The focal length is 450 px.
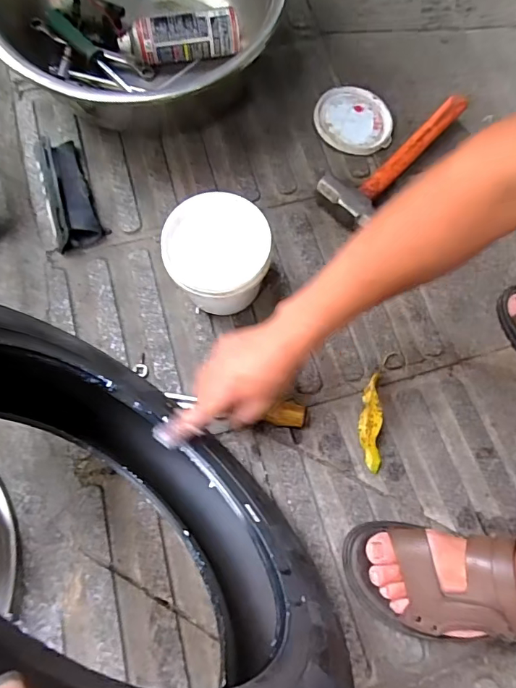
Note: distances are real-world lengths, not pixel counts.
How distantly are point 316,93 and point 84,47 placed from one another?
365 mm

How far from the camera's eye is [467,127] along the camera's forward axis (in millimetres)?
757

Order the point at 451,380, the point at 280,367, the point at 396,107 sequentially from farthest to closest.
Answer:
the point at 396,107 > the point at 451,380 > the point at 280,367

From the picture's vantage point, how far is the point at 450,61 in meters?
0.794

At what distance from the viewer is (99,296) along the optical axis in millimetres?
617

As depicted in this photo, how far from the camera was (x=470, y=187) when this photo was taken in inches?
12.52

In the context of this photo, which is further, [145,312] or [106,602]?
[145,312]

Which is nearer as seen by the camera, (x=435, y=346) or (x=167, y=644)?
(x=167, y=644)

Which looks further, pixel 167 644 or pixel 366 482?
pixel 366 482

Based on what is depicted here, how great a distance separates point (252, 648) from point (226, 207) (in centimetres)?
44.8

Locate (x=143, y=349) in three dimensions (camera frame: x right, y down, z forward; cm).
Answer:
(-15.3, 0.5, 60.1)

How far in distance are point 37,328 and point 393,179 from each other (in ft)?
1.719

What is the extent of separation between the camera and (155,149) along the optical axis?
672 millimetres

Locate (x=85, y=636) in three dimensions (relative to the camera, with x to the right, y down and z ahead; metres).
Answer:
(-0.183, 0.310, 0.494)

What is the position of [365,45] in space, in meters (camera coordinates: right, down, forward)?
(0.190, -0.529, 0.764)

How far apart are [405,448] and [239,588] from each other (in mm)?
259

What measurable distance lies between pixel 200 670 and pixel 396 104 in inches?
33.05

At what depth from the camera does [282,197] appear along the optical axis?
0.673 m

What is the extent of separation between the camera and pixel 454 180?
0.324m

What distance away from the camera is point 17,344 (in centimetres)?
39.1

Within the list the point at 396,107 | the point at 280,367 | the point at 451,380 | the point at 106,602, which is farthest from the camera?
the point at 396,107

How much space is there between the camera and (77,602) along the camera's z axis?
0.507 metres

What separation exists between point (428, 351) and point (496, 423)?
12.2cm
